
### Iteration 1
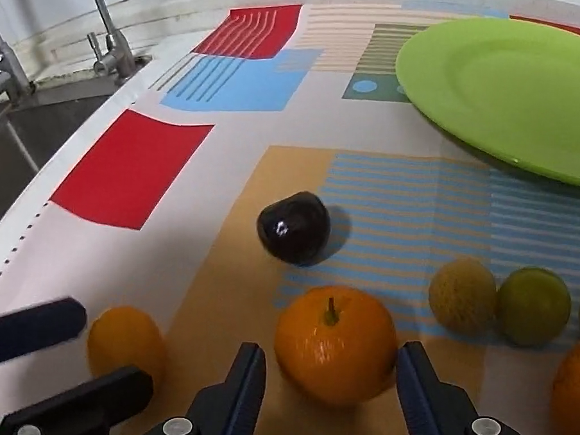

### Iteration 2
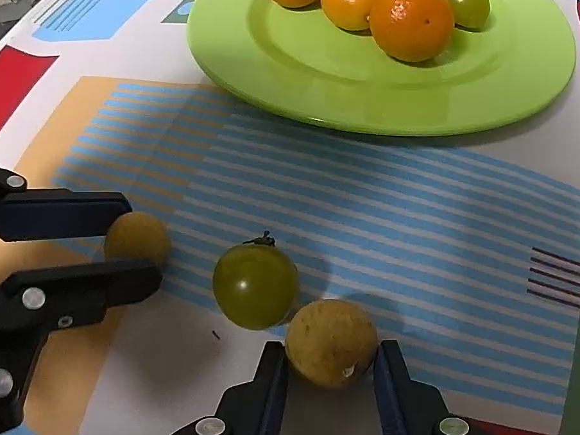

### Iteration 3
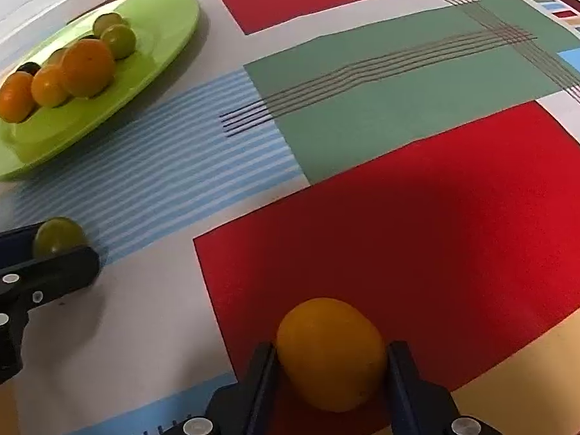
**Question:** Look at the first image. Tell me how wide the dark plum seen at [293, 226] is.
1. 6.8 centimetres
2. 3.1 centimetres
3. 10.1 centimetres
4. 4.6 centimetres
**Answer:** 2

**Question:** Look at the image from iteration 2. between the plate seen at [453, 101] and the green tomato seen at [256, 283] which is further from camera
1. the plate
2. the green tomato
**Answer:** 1

